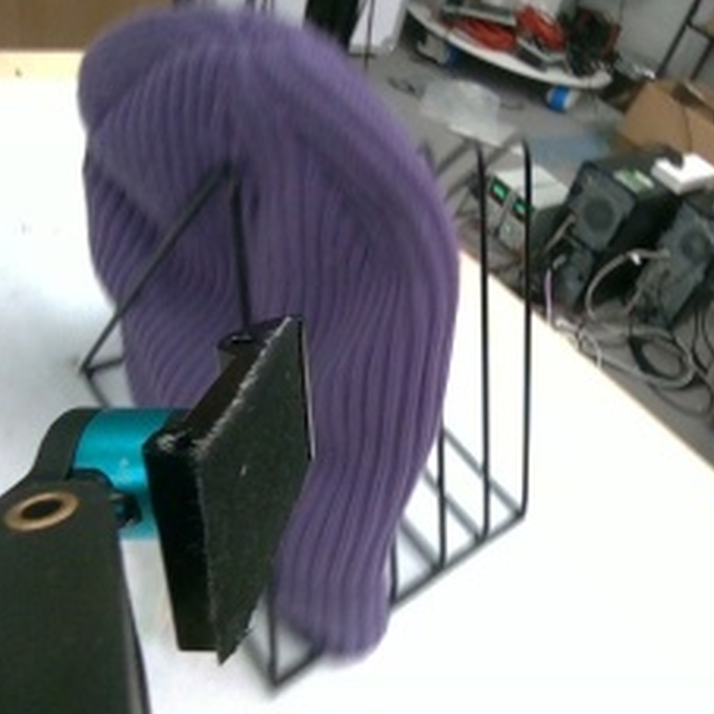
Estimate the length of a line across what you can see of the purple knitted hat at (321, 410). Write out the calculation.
True size ≈ 23.2 cm
Opposite edges: (205, 12), (385, 628)
Size in the image = sqrt((385 - 205)^2 + (628 - 12)^2) = 642 px
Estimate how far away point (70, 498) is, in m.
0.064
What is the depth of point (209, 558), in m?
0.069
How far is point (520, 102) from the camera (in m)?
2.824
